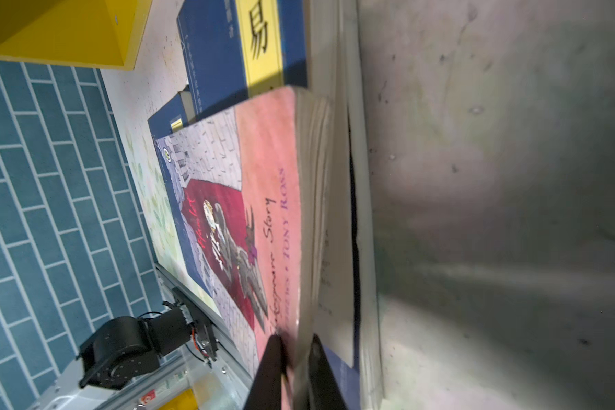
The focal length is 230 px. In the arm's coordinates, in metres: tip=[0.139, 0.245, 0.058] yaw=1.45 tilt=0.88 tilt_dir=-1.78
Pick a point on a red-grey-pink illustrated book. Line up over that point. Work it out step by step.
Red-grey-pink illustrated book: at (241, 212)
Spot straight below the gripper: (354, 293)
Offset right in the picture ~ -0.039 m
Offset up in the picture ~ 0.042 m
Picture right, in the arm's axes = (cos(yaw), sin(yaw)) = (cos(1.45), sin(1.45)) = (0.121, 0.993)
Picture up, in the arm's axes = (-sin(yaw), cos(yaw)) = (-0.993, 0.121)
Move = offset right * picture right + offset up * picture up = -0.039 * (0.121, 0.993) + 0.042 * (-0.993, 0.121) = (-0.046, -0.034) m
New position = tip + move = (0.139, 0.245) + (-0.046, -0.034) = (0.093, 0.211) m
Length of the move = sqrt((-0.046)**2 + (-0.034)**2) = 0.057 m
Lined up to begin with (within 0.02 m)? 0.057 >= 0.02, so no
